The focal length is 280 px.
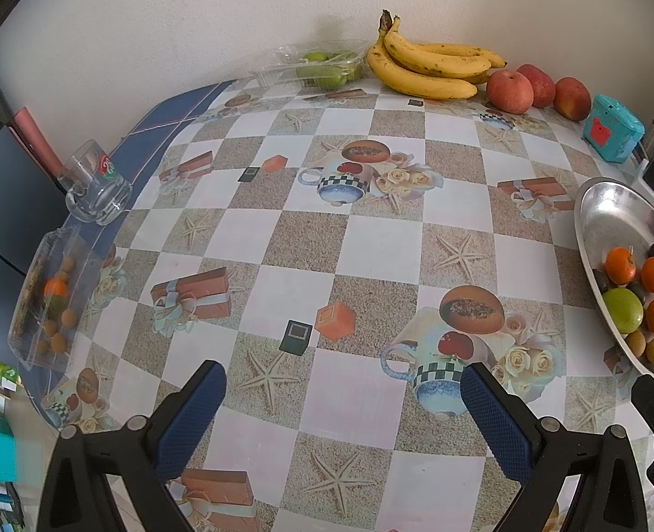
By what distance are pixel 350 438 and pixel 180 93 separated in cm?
77.1

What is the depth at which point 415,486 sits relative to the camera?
0.450ft

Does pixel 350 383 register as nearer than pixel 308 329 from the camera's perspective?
Yes

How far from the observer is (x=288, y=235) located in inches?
9.98

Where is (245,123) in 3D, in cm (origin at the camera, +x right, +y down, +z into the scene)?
(-12.0, -20.7, 36.2)

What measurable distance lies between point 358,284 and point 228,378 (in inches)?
4.95

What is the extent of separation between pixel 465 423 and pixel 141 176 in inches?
20.29

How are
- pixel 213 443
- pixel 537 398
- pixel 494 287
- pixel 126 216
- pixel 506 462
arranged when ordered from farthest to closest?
1. pixel 126 216
2. pixel 494 287
3. pixel 213 443
4. pixel 537 398
5. pixel 506 462

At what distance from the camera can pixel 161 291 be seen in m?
0.248

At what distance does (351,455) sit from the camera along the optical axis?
156mm

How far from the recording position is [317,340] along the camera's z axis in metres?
0.200

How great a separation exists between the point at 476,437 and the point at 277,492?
14.3 centimetres

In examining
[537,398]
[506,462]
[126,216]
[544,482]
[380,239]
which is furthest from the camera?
[126,216]

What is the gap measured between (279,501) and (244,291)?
16.9 centimetres

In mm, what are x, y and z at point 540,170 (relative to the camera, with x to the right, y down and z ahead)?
(243, -114, 245)

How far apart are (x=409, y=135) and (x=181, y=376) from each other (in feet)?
1.115

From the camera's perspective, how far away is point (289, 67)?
1.151 ft

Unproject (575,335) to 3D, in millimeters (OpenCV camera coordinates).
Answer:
(202, 54, 160)

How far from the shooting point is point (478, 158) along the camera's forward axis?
264 millimetres

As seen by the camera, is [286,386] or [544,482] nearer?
[544,482]

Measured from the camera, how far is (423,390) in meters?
0.168

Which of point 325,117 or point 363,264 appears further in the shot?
point 325,117

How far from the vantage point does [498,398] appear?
0.073 meters
